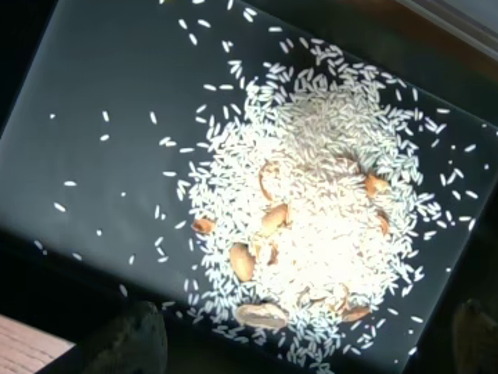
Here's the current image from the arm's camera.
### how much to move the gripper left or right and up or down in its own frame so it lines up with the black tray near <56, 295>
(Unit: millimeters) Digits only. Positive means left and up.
124, -83

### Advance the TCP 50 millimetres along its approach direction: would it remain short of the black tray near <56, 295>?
Yes

